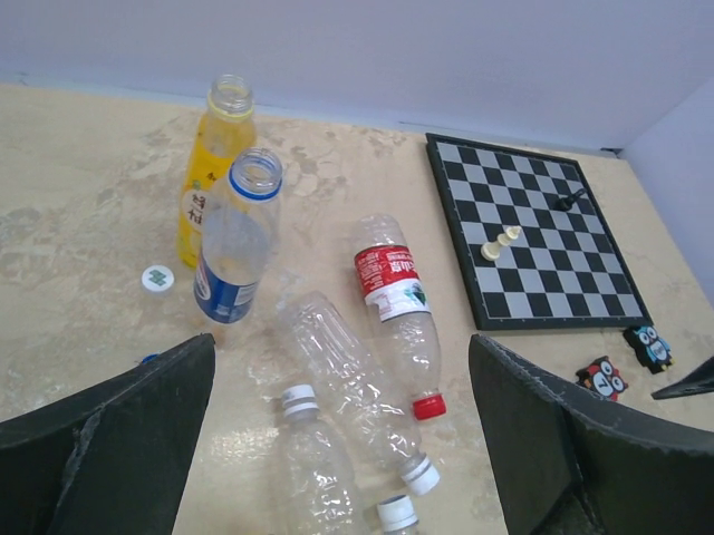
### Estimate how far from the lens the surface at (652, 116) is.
It's about 32.8 inches away.

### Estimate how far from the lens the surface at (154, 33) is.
It's about 19.1 inches away.

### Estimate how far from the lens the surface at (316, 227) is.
It's about 20.7 inches away.

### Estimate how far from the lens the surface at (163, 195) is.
It's about 18.6 inches away.

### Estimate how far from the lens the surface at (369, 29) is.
It's about 21.2 inches away.

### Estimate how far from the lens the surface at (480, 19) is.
It's about 21.9 inches away.

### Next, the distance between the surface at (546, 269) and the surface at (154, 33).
Around 22.6 inches.

